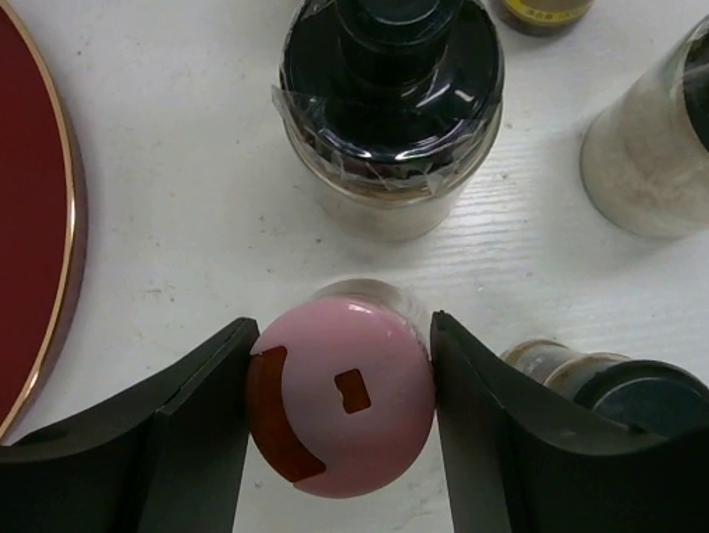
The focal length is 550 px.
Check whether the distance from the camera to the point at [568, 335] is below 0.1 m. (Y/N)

N.

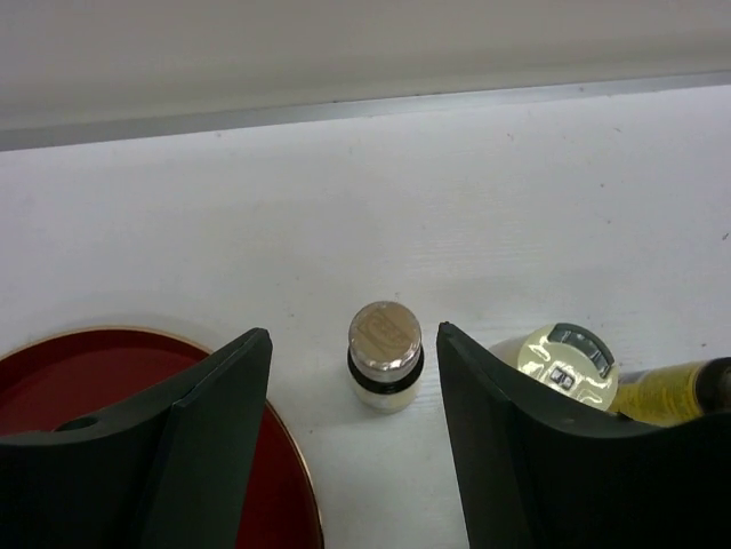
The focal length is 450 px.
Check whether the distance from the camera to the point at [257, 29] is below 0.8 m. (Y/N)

Y.

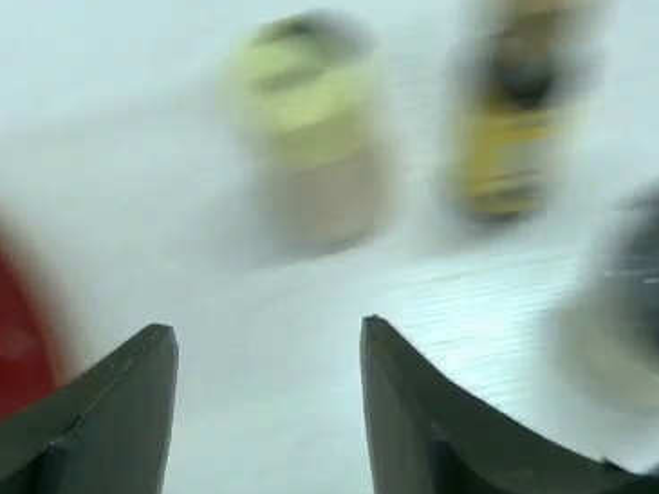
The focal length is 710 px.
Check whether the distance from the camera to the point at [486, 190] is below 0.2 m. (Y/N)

N.

